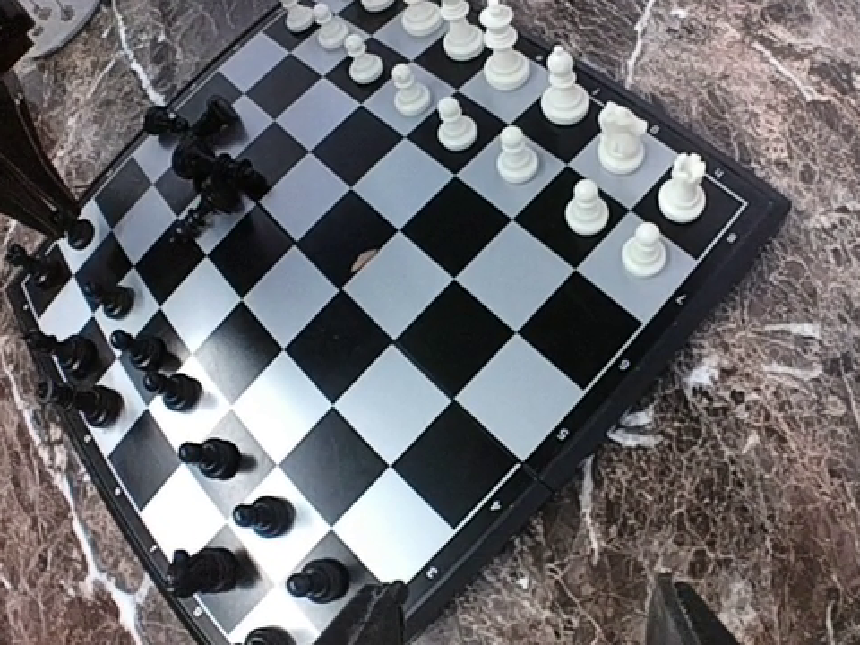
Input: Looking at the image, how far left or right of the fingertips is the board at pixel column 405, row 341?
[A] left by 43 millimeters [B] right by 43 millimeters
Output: A
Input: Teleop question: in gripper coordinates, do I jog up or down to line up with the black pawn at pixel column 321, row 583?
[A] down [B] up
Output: A
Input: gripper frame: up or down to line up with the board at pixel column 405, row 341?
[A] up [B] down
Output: B
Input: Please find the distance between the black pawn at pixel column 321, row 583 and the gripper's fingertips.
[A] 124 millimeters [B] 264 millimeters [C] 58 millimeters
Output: A
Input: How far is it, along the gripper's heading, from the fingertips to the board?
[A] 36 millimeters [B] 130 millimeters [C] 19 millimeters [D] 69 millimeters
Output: B
